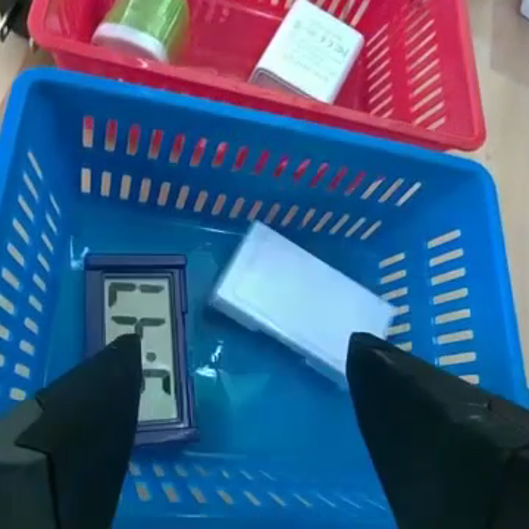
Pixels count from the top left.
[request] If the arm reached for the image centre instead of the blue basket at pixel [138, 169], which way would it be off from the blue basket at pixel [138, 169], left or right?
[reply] right
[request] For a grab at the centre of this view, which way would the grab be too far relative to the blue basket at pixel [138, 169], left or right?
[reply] right
